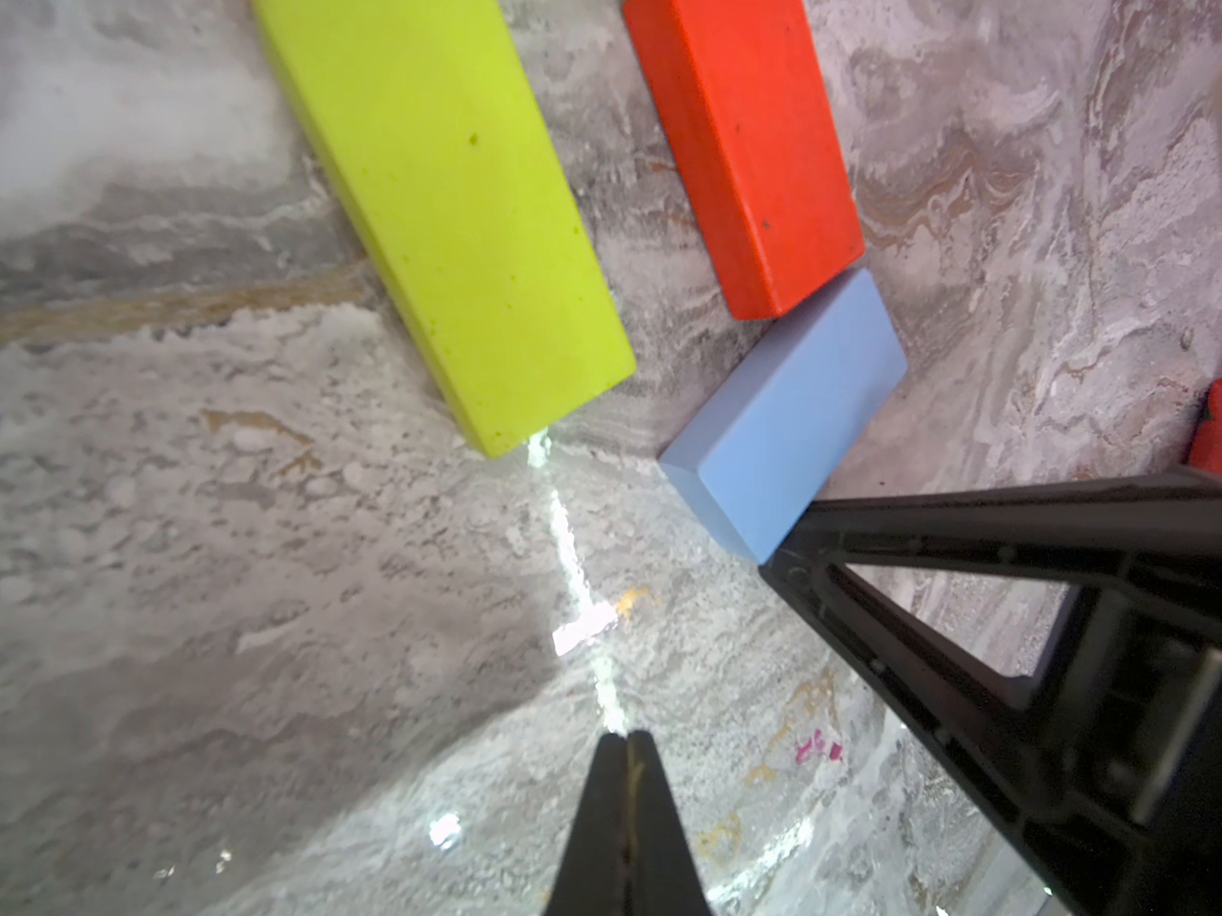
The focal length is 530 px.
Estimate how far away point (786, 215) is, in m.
0.103
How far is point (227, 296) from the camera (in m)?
0.075
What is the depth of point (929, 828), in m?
0.195
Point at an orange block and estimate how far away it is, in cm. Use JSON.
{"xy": [723, 45], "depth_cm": 9.2}
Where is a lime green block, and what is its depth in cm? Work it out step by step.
Location: (404, 79)
Edges: (358, 232), (553, 150)
Apparent size = √((553 - 358)² + (232 - 150)²) = 212 px
Physical size ≈ 3.0 cm
Depth = focal length · physical size / apparent size = 530 · 3.0 / 212 = 7.5 cm
